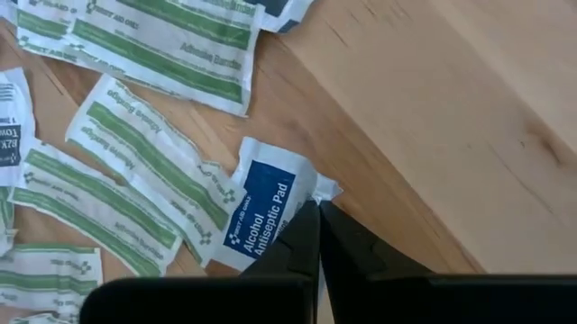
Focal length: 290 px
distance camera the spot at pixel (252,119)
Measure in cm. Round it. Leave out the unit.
11
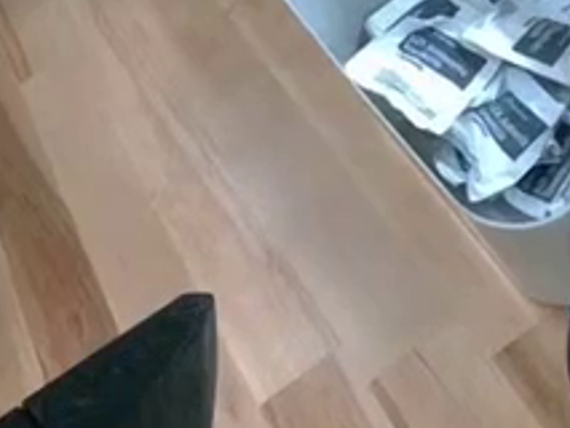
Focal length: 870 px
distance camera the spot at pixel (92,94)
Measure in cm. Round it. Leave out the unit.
53
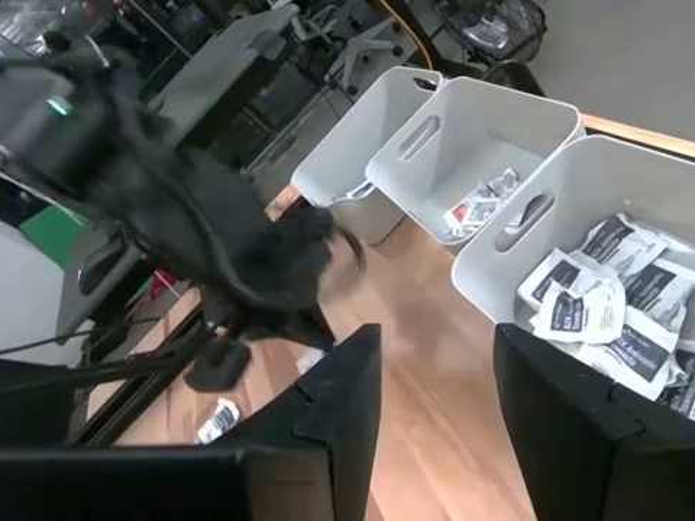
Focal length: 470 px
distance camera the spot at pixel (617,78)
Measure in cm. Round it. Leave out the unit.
158
